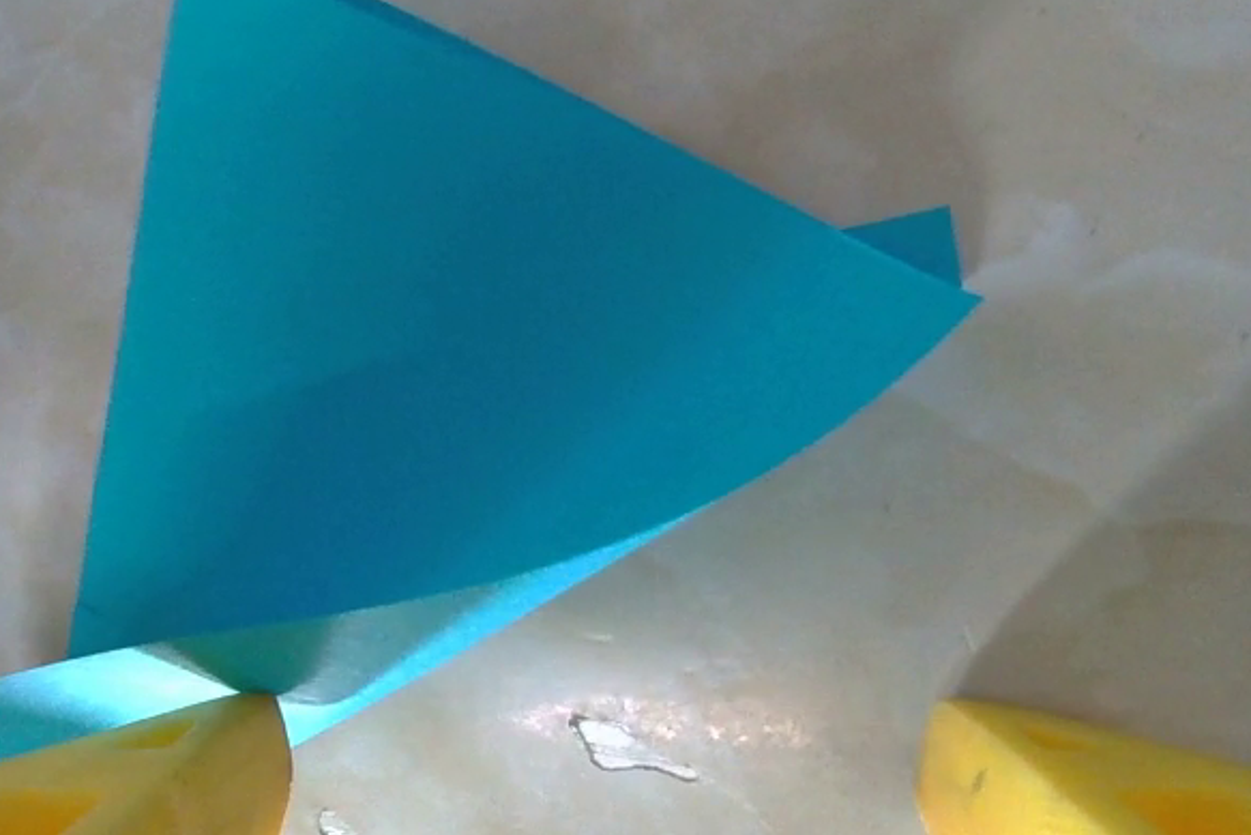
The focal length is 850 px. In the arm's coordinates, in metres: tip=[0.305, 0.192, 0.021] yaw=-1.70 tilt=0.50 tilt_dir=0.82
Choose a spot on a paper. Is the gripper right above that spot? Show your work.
Paper: at (458, 335)
Going straight down, the gripper lands at: (651, 690)
Gap right in the image ≈ -0.024 m
Gap up in the image ≈ 0.043 m
Image right, in the arm's axes = (cos(yaw), sin(yaw)) = (cos(-1.70), sin(-1.70)) = (-0.129, -0.992)
Image up, in the arm's axes = (-sin(yaw), cos(yaw)) = (0.992, -0.129)
Move = gap right × image right + gap up × image up = -0.024 × (-0.129, -0.992) + 0.043 × (0.992, -0.129) = (0.046, 0.018) m
Target = tip + move = (0.305, 0.192) + (0.046, 0.018) = (0.351, 0.210) m
Length of the move = √(0.046² + 0.018²) = 0.049 m
Lined up (within 0.02 m)? 0.049 ≥ 0.02, so no
